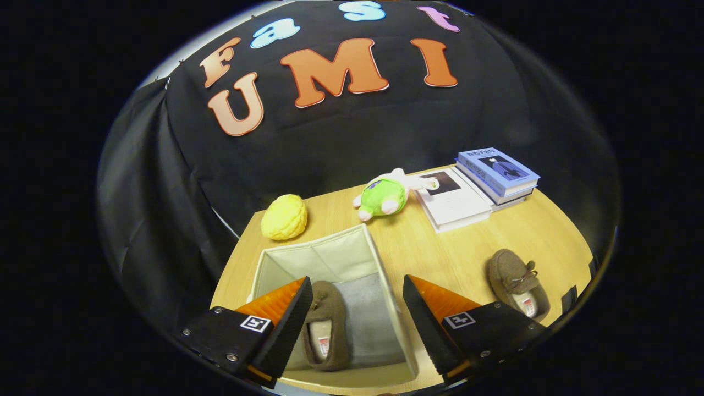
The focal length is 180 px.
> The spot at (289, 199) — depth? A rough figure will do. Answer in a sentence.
Seen from the camera, the spot at (289, 199) lies at a depth of 538 mm.
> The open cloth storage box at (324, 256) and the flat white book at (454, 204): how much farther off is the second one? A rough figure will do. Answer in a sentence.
The flat white book at (454, 204) is more remote from the camera than the open cloth storage box at (324, 256) by 147 mm.
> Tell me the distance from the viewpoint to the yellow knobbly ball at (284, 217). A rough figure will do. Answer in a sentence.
Measured from the camera, the yellow knobbly ball at (284, 217) is 496 mm away.
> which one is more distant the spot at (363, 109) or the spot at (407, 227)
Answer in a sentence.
Depth comparison of the spot at (363, 109) and the spot at (407, 227): the farther is the spot at (363, 109).
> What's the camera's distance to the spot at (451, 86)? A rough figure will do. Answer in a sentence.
The distance from the camera to the spot at (451, 86) is 519 mm.
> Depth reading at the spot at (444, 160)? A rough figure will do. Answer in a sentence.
The range from the camera to the spot at (444, 160) is 741 mm.
